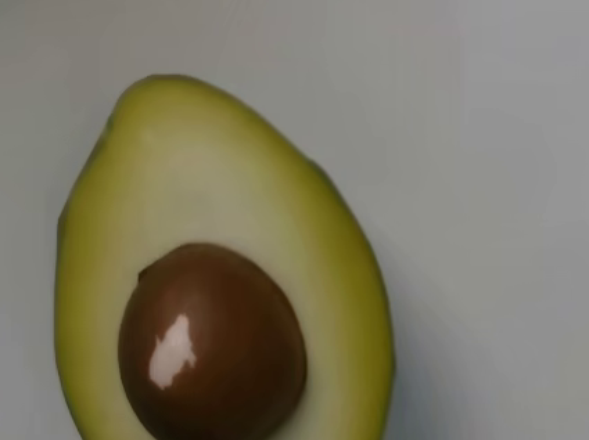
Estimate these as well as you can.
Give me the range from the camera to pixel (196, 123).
From the lens, pixel (196, 123) is about 16.0 cm away.
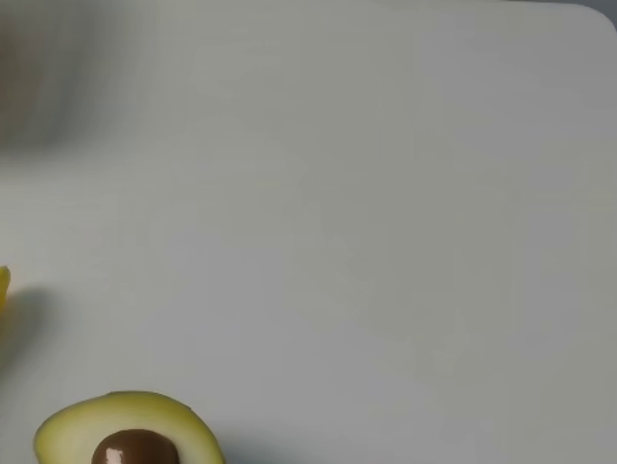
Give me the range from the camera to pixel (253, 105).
From the lens, pixel (253, 105) is about 56.3 cm away.
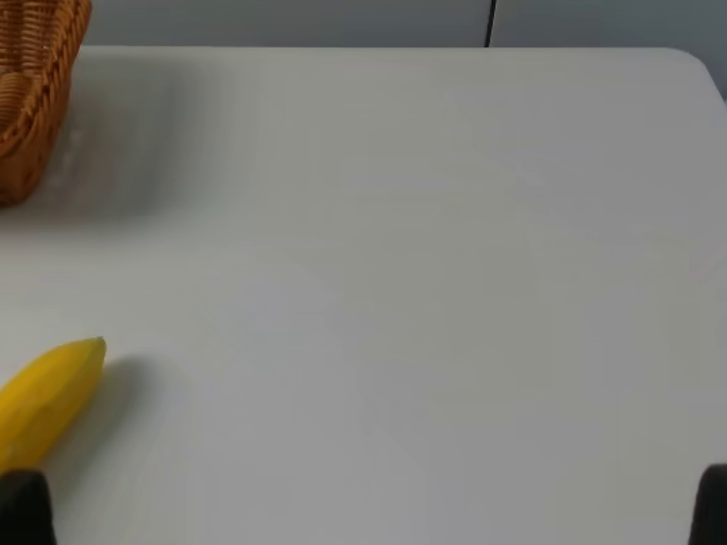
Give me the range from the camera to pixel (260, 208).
From the lens, pixel (260, 208) is about 53.5 cm away.
